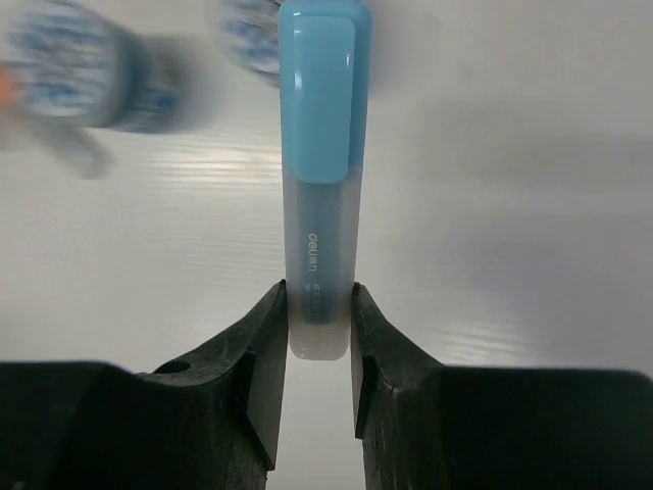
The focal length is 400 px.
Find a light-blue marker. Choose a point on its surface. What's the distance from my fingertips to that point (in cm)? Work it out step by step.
Where the fingertips would meet: pixel (319, 293), depth ≈ 14.9 cm
Light-blue marker: pixel (324, 35), depth ≈ 9.3 cm
Ahead = object depth - fingertip depth = 9.3 - 14.9 = -5.6 cm
Right of the fingertips ≈ 0.3 cm
Down from the fingertips ≈ -6.8 cm
Total distance = sqrt(ahead^2 + right^2 + down^2) = sqrt((-5.6)^2 + 0.3^2 + (-6.8)^2) = 8.8 cm
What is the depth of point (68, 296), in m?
0.328
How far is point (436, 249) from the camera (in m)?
0.270
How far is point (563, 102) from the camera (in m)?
0.243
